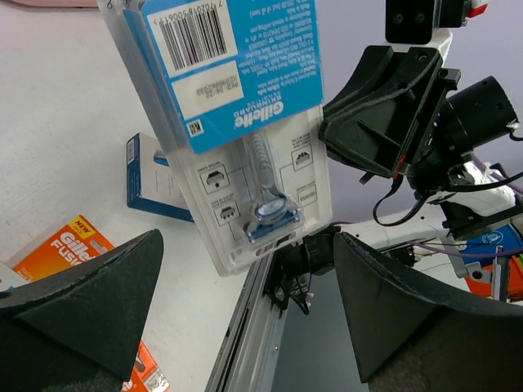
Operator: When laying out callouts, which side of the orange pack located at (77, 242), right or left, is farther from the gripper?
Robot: Left
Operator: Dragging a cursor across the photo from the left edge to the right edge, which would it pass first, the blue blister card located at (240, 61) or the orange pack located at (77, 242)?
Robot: The orange pack
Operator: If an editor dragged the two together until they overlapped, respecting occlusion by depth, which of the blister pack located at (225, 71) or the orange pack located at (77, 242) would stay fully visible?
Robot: The blister pack
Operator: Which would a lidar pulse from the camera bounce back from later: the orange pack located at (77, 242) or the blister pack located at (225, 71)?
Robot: The orange pack
